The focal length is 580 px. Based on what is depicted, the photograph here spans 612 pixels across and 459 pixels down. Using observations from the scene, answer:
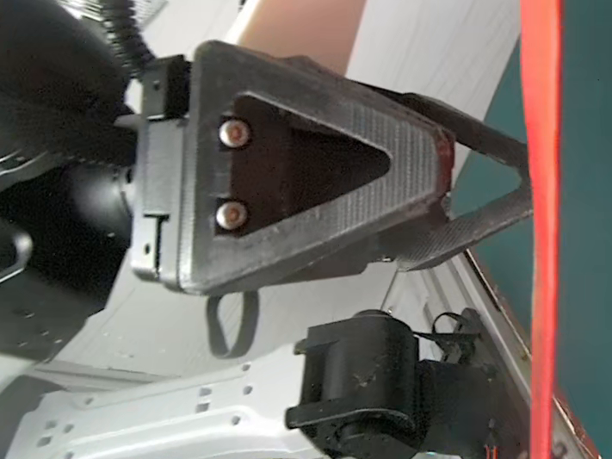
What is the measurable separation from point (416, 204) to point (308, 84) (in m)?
0.04

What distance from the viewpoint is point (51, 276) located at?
11.09 inches

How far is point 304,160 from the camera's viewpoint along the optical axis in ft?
0.53

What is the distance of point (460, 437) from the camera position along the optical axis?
0.42 meters

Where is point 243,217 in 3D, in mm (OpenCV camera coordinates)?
(-13, -3, 158)

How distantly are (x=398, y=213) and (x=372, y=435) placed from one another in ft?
0.88

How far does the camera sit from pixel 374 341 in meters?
0.40

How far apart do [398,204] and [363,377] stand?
0.25 m

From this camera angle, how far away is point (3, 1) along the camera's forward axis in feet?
0.71

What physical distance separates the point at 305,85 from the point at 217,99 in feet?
0.07

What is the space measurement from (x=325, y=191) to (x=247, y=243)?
25 millimetres

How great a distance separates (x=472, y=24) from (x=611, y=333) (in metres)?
0.39

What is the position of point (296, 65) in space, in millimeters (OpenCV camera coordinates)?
(-2, -39, 156)

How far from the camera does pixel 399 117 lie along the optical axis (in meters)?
0.14

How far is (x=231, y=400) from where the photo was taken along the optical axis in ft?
1.38

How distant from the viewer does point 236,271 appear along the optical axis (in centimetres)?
15.8

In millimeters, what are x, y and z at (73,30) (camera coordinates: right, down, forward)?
(-70, -62, 225)

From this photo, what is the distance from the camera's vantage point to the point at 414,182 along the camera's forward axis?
0.471ft
